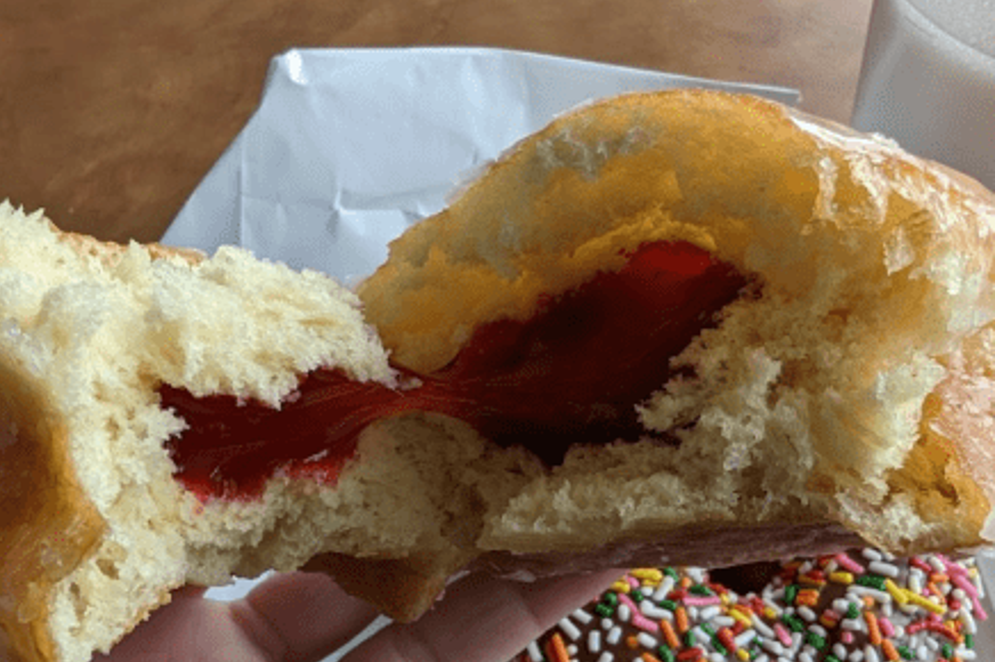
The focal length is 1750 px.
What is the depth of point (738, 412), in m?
0.181
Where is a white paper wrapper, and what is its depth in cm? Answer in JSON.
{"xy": [389, 172], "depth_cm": 29.5}
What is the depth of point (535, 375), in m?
0.192
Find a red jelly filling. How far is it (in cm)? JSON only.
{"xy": [484, 380], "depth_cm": 19.2}
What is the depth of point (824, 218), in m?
0.173
